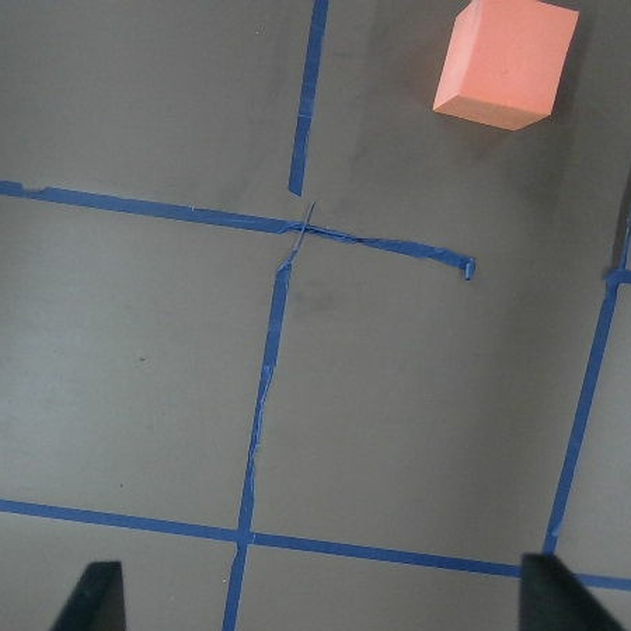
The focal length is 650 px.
Checking alignment with the orange block seen at <508, 48>: does the arm go left or right?
Answer:
Right.
Along the tool's pointing axis, how far past the tip is the orange block seen at <508, 48>?
Answer:
About 24.9 cm.
up or down in the picture so the gripper points at the orange block seen at <508, 48>
Answer:
Up.
